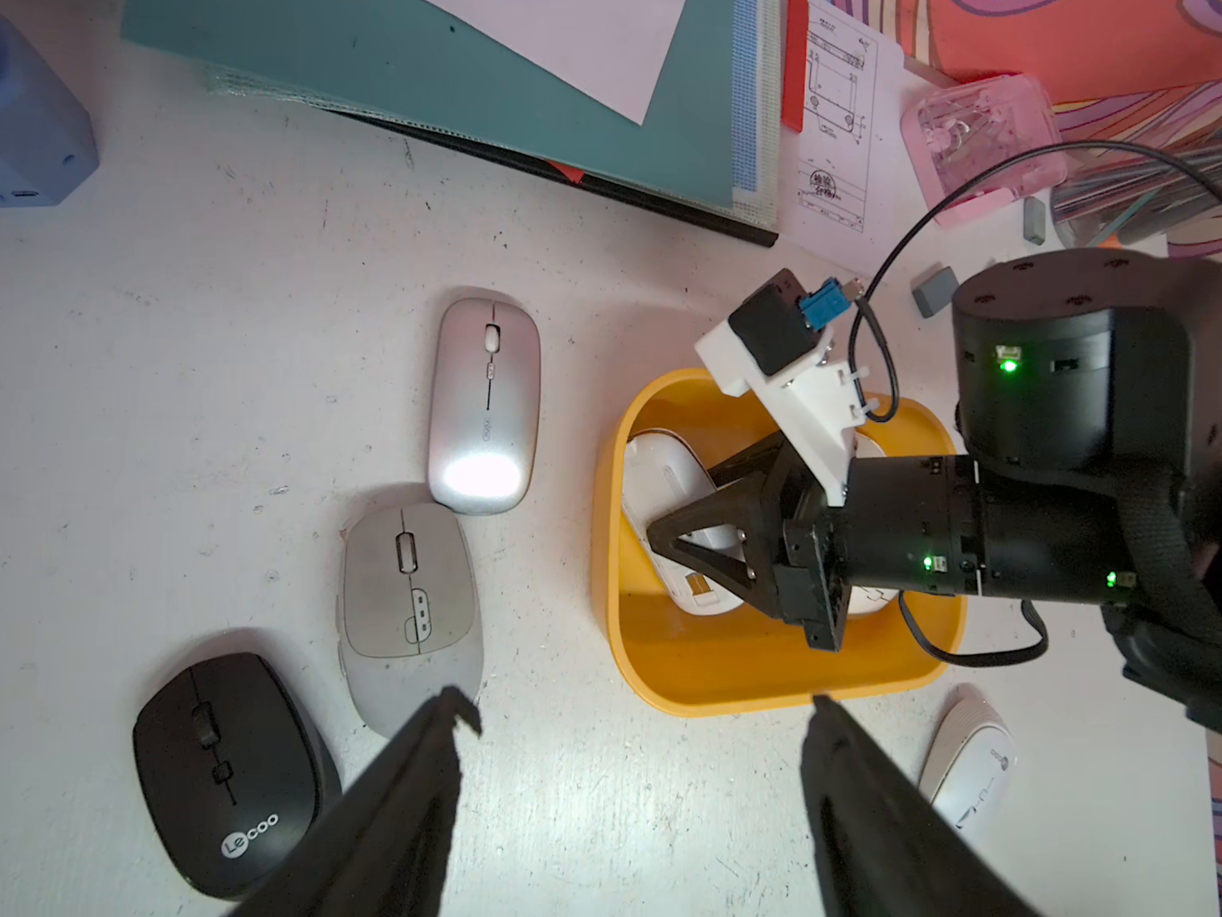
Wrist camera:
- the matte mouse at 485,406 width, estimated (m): 0.055
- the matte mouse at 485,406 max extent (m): 0.109
